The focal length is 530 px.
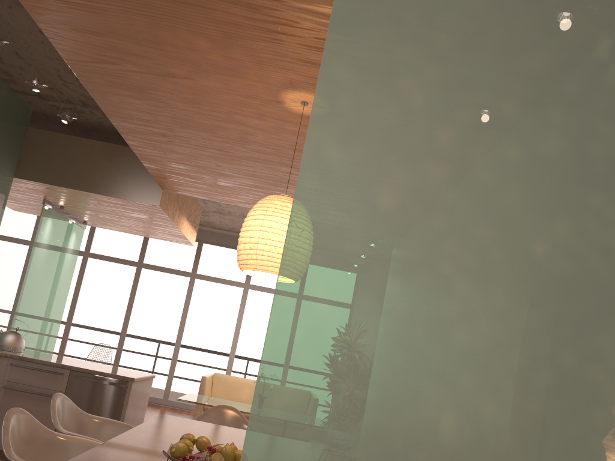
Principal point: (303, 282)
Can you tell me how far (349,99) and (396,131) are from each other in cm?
2

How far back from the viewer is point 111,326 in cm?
977

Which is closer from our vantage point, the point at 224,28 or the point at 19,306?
the point at 224,28

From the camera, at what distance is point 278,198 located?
2.84 metres

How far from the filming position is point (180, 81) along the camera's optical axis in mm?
3086

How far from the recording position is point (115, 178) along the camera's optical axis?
5623mm

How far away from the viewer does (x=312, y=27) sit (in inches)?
92.3

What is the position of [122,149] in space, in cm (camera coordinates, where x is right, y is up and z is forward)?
(-194, 142, 567)

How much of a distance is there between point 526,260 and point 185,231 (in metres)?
7.03

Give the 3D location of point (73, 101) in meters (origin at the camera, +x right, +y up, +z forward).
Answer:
(-2.28, 1.80, 5.26)

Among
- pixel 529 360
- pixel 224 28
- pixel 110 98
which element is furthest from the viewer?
pixel 110 98

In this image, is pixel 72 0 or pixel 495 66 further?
pixel 72 0

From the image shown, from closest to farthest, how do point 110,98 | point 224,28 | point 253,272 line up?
point 224,28 → point 253,272 → point 110,98

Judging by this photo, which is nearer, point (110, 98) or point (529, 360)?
point (529, 360)

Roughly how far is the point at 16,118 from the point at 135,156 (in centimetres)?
121

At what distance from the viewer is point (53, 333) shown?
735 centimetres

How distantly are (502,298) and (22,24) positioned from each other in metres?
4.79

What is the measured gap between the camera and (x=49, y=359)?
4864 mm

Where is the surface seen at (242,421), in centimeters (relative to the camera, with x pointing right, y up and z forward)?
(-49, -112, 427)

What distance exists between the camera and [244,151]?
4008 mm

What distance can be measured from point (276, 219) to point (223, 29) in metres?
0.94

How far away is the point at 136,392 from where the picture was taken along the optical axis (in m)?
4.84

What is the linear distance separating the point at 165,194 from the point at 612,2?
582cm
